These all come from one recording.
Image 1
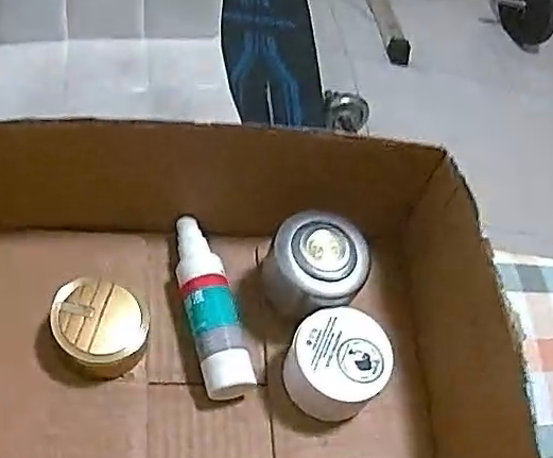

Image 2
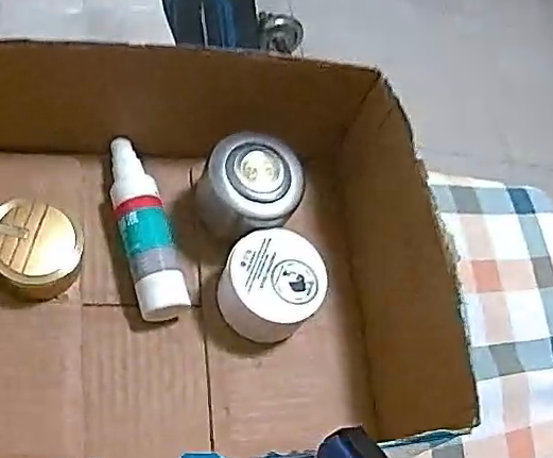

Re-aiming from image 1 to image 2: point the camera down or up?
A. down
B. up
A. down
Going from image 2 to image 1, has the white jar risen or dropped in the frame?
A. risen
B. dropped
B. dropped
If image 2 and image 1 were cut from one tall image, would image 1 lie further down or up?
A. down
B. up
B. up
